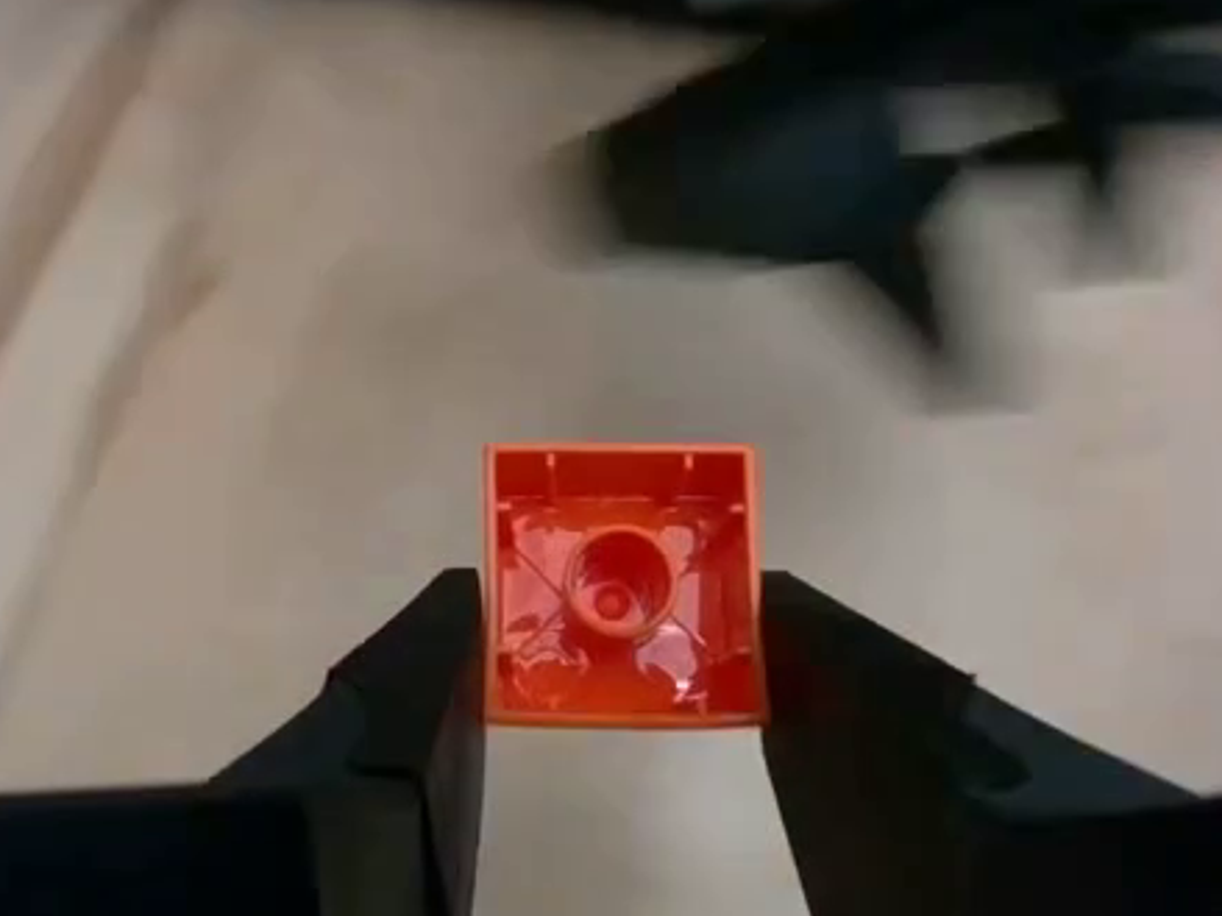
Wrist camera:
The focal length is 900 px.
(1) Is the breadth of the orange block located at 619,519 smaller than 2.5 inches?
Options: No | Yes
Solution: Yes
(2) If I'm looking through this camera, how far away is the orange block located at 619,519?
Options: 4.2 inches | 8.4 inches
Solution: 4.2 inches
